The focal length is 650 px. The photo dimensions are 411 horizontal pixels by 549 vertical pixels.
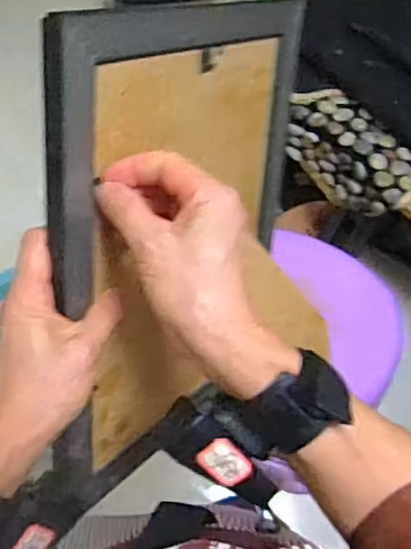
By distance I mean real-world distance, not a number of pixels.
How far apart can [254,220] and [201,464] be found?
0.857ft

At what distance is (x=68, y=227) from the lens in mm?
366

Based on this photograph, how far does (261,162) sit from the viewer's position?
1.786 ft

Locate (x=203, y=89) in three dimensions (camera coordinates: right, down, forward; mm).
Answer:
(-2, -128, 440)

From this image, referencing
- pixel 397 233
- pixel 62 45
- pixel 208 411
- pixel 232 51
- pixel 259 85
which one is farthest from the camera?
pixel 397 233

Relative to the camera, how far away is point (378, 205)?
1.134 m

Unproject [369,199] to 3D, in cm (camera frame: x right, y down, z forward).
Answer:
(28.2, -13.2, 114.2)

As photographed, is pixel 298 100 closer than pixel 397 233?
Yes

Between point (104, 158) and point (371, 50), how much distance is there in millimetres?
923

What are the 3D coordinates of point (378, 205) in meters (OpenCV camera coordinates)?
(0.295, -0.120, 1.134)

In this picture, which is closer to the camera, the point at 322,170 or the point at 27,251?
the point at 27,251

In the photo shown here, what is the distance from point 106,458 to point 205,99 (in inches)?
10.58

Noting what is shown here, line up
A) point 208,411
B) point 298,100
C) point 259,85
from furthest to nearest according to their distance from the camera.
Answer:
1. point 298,100
2. point 259,85
3. point 208,411

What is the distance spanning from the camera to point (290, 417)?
1.090ft

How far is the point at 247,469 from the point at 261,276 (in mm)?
185

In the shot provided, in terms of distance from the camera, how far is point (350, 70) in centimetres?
118.2

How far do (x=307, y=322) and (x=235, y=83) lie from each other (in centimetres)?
20.0

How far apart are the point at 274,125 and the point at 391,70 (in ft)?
2.332

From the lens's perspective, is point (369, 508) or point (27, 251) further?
point (27, 251)

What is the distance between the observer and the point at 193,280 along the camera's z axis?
1.101 ft

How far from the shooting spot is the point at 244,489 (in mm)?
378

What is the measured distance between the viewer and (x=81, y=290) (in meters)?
0.391

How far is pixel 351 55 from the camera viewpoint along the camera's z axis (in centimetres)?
117.9
